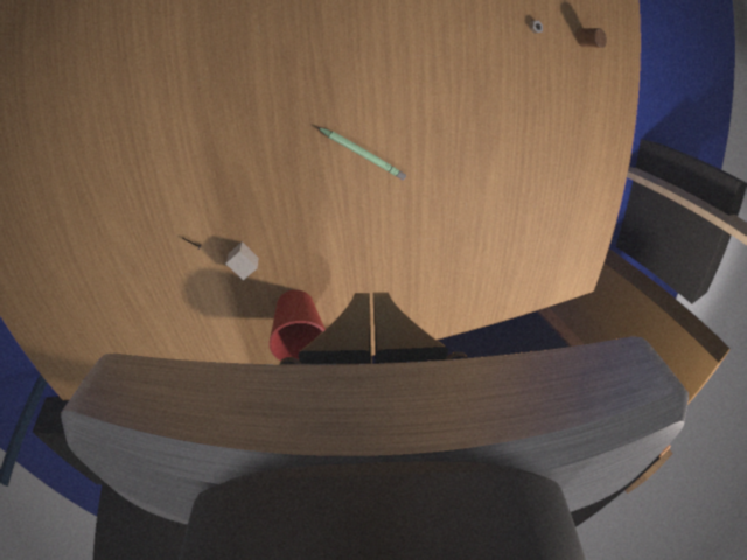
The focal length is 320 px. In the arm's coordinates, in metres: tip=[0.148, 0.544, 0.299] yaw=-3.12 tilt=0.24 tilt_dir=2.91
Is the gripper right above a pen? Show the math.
Pen: pixel (363, 153)
Going straight down, the gripper lands at: (312, 160)
Gap right in the picture ≈ 0.055 m
Gap up in the picture ≈ 0.005 m
Picture right, in the arm's axes = (cos(yaw), sin(yaw)) = (cos(-3.12), sin(-3.12)) = (-1.000, -0.022)
Picture up, in the arm's axes = (-sin(yaw), cos(yaw)) = (0.022, -1.000)
Move = gap right × picture right + gap up × picture up = 0.055 × (-1.000, -0.022) + 0.005 × (0.022, -1.000) = (-0.055, -0.006) m
Target = tip + move = (0.148, 0.544) + (-0.055, -0.006) = (0.093, 0.538) m
Length of the move = √((-0.055)² + (-0.006)²) = 0.055 m
Lined up (within 0.02 m)? 0.055 ≥ 0.02, so no
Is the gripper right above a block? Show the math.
Block: pixel (242, 260)
Going straight down, the gripper lands at: (312, 160)
Gap right in the picture ≈ -0.093 m
Gap up in the picture ≈ -0.096 m
Picture right, in the arm's axes = (cos(yaw), sin(yaw)) = (cos(-3.12), sin(-3.12)) = (-1.000, -0.022)
Picture up, in the arm's axes = (-sin(yaw), cos(yaw)) = (0.022, -1.000)
Move = gap right × picture right + gap up × picture up = -0.093 × (-1.000, -0.022) + (-0.096) × (0.022, -1.000) = (0.091, 0.098) m
Target = tip + move = (0.148, 0.544) + (0.091, 0.098) = (0.239, 0.642) m
Length of the move = √(0.091² + 0.098²) = 0.134 m
Lined up (within 0.02 m)? 0.134 ≥ 0.02, so no
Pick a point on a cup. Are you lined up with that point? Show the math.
Cup: pixel (294, 334)
Going straight down, the gripper lands at: (312, 160)
Gap right in the picture ≈ -0.051 m
Gap up in the picture ≈ -0.212 m
Picture right, in the arm's axes = (cos(yaw), sin(yaw)) = (cos(-3.12), sin(-3.12)) = (-1.000, -0.022)
Picture up, in the arm's axes = (-sin(yaw), cos(yaw)) = (0.022, -1.000)
Move = gap right × picture right + gap up × picture up = -0.051 × (-1.000, -0.022) + (-0.212) × (0.022, -1.000) = (0.046, 0.213) m
Target = tip + move = (0.148, 0.544) + (0.046, 0.213) = (0.194, 0.757) m
Length of the move = √(0.046² + 0.213²) = 0.218 m
Lined up (within 0.02 m)? 0.218 ≥ 0.02, so no
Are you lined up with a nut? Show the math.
Nut: pixel (533, 27)
Going straight down, the gripper lands at: (312, 160)
Gap right in the picture ≈ 0.277 m
Gap up in the picture ≈ 0.179 m
Picture right, in the arm's axes = (cos(yaw), sin(yaw)) = (cos(-3.12), sin(-3.12)) = (-1.000, -0.022)
Picture up, in the arm's axes = (-sin(yaw), cos(yaw)) = (0.022, -1.000)
Move = gap right × picture right + gap up × picture up = 0.277 × (-1.000, -0.022) + 0.179 × (0.022, -1.000) = (-0.273, -0.185) m
Target = tip + move = (0.148, 0.544) + (-0.273, -0.185) = (-0.125, 0.359) m
Length of the move = √((-0.273)² + (-0.185)²) = 0.330 m
Lined up (within 0.02 m)? 0.330 ≥ 0.02, so no
